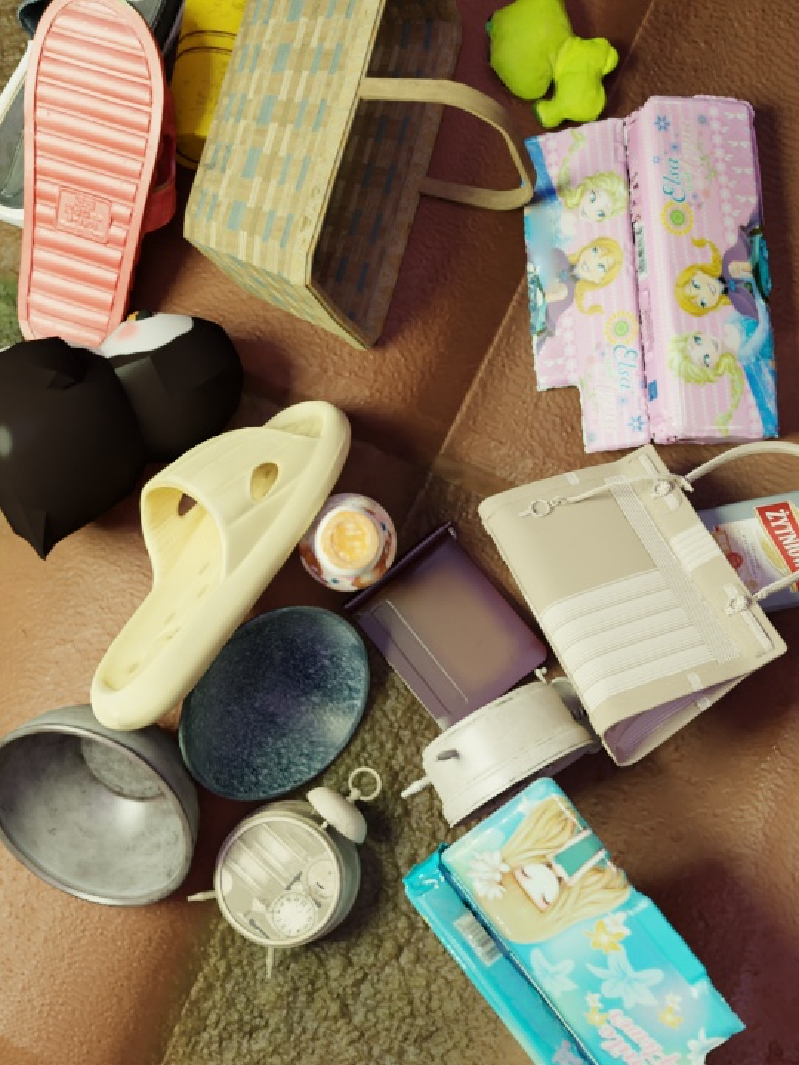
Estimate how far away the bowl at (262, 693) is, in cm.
87.6
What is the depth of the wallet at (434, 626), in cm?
89.6
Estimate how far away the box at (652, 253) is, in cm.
88.7
